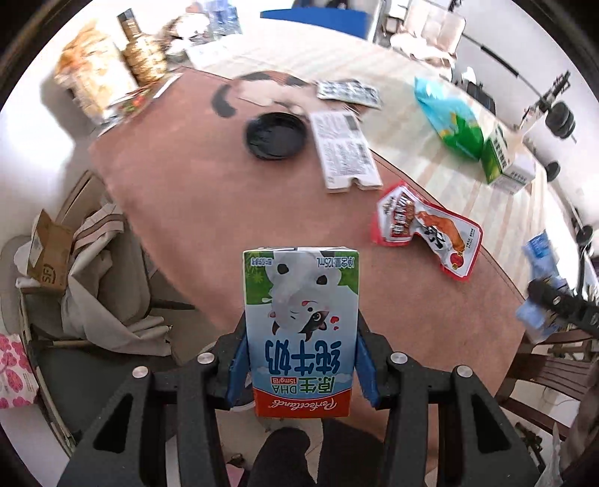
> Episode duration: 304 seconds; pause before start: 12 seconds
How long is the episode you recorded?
The episode is 304 seconds long.
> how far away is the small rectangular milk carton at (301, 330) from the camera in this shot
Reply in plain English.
Around 91mm.
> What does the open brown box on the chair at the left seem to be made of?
It seems to be made of cardboard.
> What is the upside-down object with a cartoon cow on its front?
A milk carton
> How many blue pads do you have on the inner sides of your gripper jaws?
There are two blue pads.
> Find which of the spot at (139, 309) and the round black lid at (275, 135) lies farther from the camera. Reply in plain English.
the spot at (139, 309)
